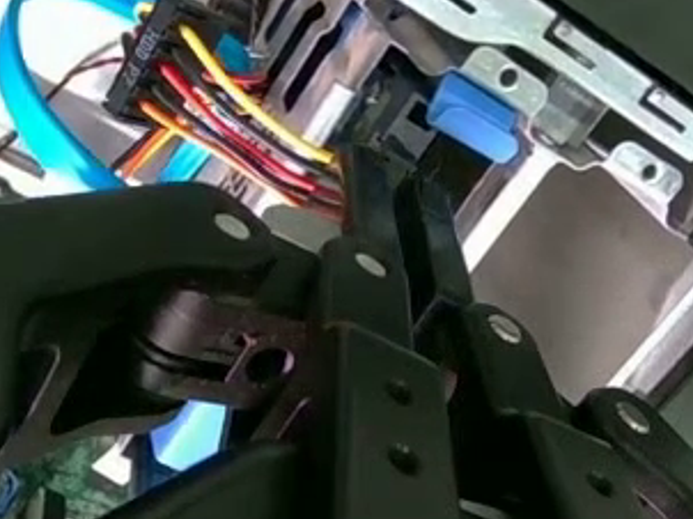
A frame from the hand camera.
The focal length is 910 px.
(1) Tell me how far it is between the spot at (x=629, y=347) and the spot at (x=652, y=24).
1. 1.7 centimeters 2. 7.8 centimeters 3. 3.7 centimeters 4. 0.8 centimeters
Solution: 2. 7.8 centimeters
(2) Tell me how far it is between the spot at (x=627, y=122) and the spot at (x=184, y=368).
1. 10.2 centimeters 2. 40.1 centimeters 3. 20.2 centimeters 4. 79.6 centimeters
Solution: 1. 10.2 centimeters
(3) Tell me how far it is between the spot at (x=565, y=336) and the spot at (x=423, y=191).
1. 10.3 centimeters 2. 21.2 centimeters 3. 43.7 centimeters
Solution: 1. 10.3 centimeters
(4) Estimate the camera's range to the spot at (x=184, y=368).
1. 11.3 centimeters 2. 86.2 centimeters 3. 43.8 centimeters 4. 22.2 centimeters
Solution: 1. 11.3 centimeters
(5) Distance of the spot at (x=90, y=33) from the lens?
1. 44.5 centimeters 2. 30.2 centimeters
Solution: 2. 30.2 centimeters
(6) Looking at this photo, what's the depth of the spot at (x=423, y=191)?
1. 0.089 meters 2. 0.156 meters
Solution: 2. 0.156 meters
